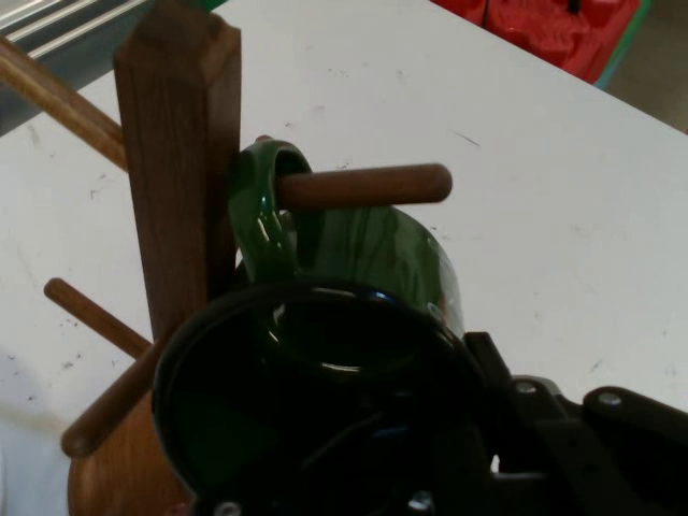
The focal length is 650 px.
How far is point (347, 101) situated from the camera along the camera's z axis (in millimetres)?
614

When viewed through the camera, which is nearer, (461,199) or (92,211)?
(92,211)

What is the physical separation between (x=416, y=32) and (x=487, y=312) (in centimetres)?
34.4

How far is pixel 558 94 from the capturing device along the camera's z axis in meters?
0.660

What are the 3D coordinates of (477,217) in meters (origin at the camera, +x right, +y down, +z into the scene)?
(0.112, -0.033, 0.548)

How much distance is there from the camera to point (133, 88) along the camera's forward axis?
143 mm

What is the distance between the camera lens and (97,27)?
0.679 metres

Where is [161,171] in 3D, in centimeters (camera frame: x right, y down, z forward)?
(-4.5, -2.1, 16.1)

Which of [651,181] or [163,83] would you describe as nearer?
[163,83]

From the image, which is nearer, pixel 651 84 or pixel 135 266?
pixel 135 266

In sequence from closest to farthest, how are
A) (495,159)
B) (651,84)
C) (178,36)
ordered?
(178,36), (495,159), (651,84)

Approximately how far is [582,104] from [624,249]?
0.182 meters

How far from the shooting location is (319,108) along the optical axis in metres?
0.603

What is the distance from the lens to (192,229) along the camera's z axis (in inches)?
6.91

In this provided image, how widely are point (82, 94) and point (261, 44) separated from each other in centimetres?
17.8

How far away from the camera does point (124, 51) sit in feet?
0.452

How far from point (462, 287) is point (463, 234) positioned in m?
0.053

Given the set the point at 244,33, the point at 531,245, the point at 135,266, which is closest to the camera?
the point at 135,266

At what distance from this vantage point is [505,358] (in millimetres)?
470

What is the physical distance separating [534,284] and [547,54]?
401 millimetres

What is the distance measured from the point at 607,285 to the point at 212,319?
0.448 metres

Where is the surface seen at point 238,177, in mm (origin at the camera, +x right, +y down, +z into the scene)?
(-27, -20, 164)

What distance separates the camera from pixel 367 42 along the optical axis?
671 millimetres
